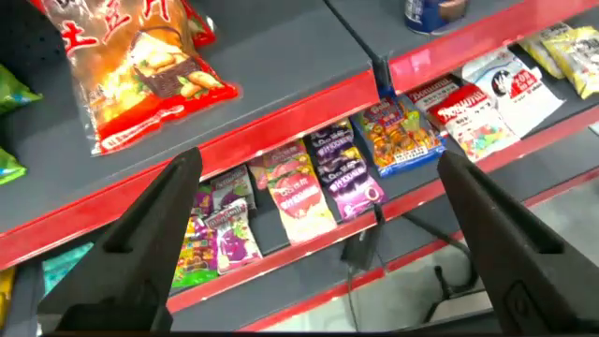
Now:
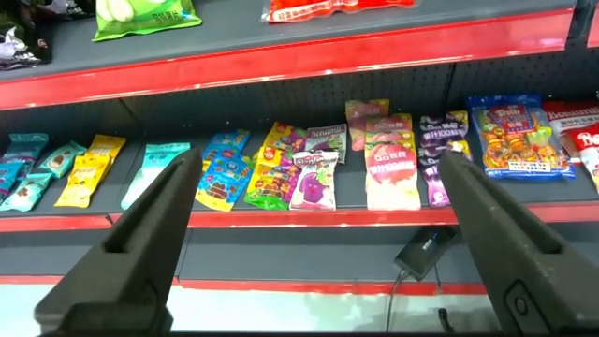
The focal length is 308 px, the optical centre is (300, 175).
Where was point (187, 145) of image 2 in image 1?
[90, 247]
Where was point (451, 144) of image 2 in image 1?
[344, 153]
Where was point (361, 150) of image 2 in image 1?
[267, 188]
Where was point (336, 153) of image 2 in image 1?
[244, 202]
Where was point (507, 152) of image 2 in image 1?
[390, 146]
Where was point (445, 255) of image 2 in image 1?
[380, 236]
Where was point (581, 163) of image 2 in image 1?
[448, 134]
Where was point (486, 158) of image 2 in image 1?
[375, 159]
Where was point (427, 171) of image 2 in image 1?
[331, 188]
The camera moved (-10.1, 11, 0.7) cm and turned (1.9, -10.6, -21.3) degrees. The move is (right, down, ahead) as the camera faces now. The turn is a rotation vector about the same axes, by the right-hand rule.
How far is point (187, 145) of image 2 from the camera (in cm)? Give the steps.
In image 1: (90, 247)
Lens distortion: small
With the camera's turn undone = (90, 247) rotated by (-1.9, 10.6, 21.3) degrees = (151, 186)
Parallax in y = 186 − 145 = 41 px
Pixels from centre = 186 − 175 = 11 px
Depth = (focal length × move down − pixels from centre × move ahead) / parallax = (308 × 11 − 11 × 0.7) / 41 = (3388 − 7.7) / 41 = 3380.3 / 41 = 82.4 cm
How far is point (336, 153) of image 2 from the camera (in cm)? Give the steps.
In image 1: (244, 202)
Lens distortion: small
With the camera's turn undone = (244, 202) rotated by (-1.9, 10.6, 21.3) degrees = (293, 200)
Parallax in y = 200 − 153 = 47 px
Pixels from centre = 200 − 175 = 25 px
Depth = (focal length × move down − pixels from centre × move ahead) / parallax = (308 × 11 − 25 × 0.7) / 47 = (3388 − 17.5) / 47 = 3370.5 / 47 = 71.7 cm
